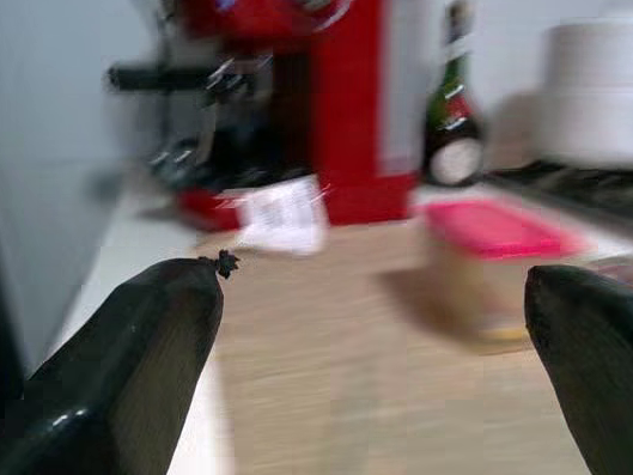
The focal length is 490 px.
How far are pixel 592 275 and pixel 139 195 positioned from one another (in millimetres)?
593

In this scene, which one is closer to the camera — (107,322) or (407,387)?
(107,322)

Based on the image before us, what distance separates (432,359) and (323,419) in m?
0.07

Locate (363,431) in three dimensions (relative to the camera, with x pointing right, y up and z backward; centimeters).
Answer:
(2.0, -8.4, -21.2)

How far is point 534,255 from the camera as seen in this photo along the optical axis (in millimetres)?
243

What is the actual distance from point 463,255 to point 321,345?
9.4 cm

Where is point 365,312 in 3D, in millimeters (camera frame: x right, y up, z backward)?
(32, -49, -314)

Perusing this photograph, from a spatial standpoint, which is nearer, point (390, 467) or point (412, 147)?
point (390, 467)

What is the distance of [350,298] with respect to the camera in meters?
0.33

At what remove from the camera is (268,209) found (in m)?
0.45

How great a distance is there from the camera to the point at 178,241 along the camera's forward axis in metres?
0.45

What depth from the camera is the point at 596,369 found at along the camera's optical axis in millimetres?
74

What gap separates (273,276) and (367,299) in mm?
78

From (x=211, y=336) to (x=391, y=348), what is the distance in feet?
0.63

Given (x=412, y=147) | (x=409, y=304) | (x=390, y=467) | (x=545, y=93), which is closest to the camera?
(x=390, y=467)

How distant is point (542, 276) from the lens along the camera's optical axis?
0.305 ft

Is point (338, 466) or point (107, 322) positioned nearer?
point (107, 322)

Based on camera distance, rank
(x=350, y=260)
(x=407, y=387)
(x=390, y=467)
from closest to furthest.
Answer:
(x=390, y=467)
(x=407, y=387)
(x=350, y=260)

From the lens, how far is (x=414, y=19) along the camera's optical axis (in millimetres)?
446

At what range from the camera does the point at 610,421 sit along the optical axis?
7.2cm

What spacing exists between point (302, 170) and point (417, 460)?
32.0 cm

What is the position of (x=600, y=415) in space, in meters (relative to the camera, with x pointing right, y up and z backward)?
(0.044, -0.028, -0.075)

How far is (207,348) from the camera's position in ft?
0.32
